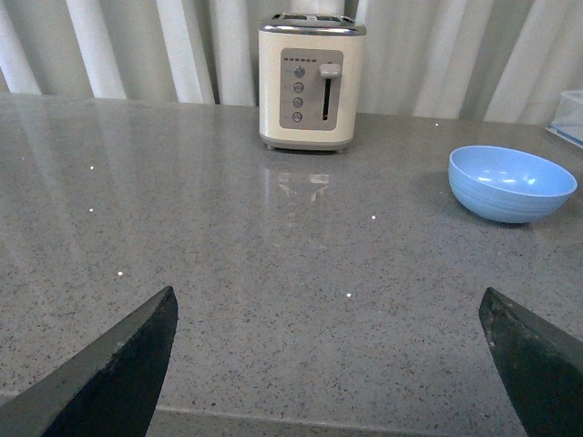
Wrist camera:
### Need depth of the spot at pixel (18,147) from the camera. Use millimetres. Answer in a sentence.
The depth is 571 mm.

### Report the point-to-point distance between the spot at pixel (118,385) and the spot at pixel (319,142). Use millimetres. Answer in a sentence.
I'd say 509 mm.

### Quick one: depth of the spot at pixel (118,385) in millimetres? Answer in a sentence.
I'd say 72 mm.

